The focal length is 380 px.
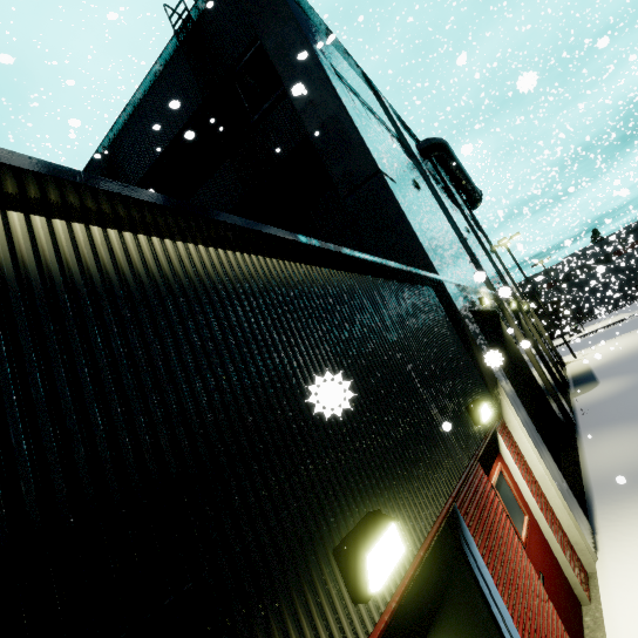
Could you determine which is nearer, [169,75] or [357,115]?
[357,115]

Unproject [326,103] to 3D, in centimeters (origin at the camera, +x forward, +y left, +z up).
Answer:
(805, -16, 464)

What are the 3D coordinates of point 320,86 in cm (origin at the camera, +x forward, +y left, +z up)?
(811, -3, 506)

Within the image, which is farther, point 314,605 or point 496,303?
point 496,303

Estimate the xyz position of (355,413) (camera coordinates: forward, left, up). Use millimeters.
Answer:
(2895, -280, -723)

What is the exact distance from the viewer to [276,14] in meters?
8.71

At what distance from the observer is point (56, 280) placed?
5.09 feet

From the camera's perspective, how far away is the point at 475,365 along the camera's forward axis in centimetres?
661

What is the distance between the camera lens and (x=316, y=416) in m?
2.49

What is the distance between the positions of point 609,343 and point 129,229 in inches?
1336

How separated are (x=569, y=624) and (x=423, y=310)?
13.7 feet

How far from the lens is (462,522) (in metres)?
3.46

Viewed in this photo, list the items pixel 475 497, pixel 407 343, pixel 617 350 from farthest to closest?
1. pixel 617 350
2. pixel 407 343
3. pixel 475 497

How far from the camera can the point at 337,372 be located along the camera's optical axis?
9.73 ft

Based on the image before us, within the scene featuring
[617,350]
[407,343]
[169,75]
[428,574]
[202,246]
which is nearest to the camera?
[202,246]

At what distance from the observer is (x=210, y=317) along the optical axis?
7.09 ft

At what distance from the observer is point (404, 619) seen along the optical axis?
7.95 ft

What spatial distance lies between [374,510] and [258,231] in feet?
6.48

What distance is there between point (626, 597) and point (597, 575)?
2.00 feet

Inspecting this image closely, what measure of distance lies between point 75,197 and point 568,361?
32.1 m

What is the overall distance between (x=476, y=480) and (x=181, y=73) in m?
12.6

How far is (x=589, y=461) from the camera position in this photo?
30.9ft

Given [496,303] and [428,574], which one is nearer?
[428,574]
